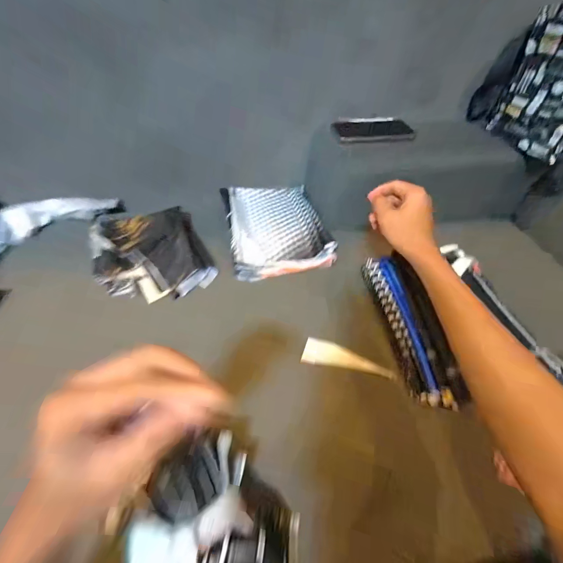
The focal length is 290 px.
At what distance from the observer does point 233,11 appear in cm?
55.6

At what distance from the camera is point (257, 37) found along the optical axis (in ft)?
1.964

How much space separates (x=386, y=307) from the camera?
0.498 metres

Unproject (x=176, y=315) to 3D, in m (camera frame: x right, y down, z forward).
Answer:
(-0.231, 0.076, 0.638)

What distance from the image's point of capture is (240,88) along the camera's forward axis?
637 millimetres

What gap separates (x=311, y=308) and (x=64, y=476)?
2.068 feet

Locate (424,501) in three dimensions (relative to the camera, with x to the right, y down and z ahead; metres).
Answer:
(0.177, 0.273, 0.358)

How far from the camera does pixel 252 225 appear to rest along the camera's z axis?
2.059 ft

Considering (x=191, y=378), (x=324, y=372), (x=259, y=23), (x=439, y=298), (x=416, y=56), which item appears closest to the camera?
(x=191, y=378)

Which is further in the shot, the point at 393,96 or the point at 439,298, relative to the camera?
the point at 393,96

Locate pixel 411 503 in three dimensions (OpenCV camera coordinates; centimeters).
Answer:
(16.1, 27.6, 35.9)

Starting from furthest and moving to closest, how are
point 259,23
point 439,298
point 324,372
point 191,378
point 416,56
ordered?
point 416,56
point 259,23
point 324,372
point 439,298
point 191,378

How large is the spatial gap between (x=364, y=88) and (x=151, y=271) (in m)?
0.644

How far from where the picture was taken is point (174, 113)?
1.911 ft

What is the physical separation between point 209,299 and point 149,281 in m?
0.162

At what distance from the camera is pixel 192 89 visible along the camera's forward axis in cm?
58.5

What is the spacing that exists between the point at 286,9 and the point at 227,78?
0.571ft

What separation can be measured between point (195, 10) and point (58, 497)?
2.308 feet

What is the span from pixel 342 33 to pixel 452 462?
0.818 m

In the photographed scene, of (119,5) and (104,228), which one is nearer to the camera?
(119,5)

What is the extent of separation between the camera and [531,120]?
0.580 meters

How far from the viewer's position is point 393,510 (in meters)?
0.359

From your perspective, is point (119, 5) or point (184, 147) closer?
point (119, 5)
